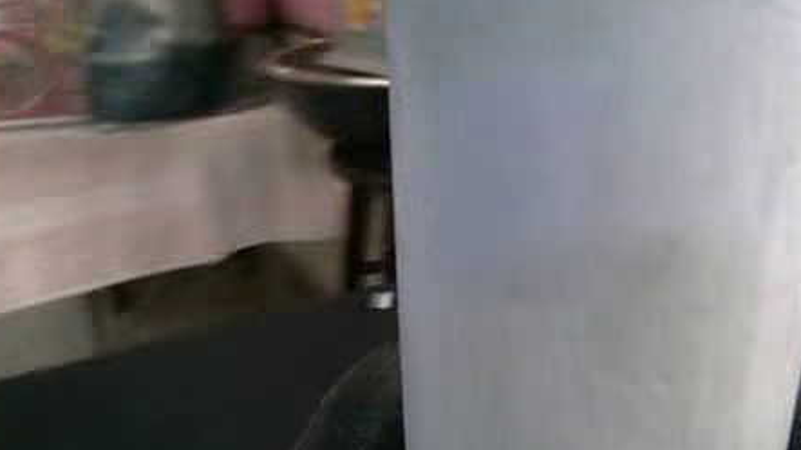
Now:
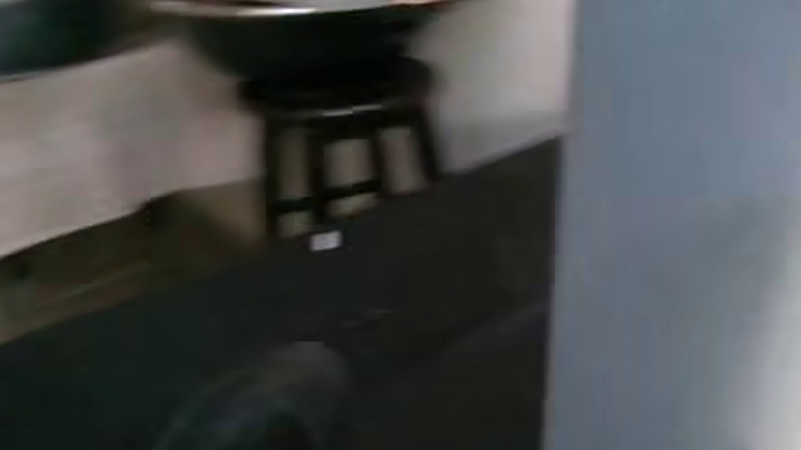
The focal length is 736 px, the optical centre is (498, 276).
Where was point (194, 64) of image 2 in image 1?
[298, 125]
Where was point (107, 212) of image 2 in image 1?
[201, 256]
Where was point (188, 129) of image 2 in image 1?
[286, 185]
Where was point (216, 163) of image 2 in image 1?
[307, 219]
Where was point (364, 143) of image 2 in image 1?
hidden
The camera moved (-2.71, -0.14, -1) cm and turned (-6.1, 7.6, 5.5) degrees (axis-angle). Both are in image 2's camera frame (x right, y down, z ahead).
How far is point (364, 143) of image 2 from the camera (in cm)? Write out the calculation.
Match in image 1: hidden, so can't triangulate
Estimated depth ≈ 89.9 cm
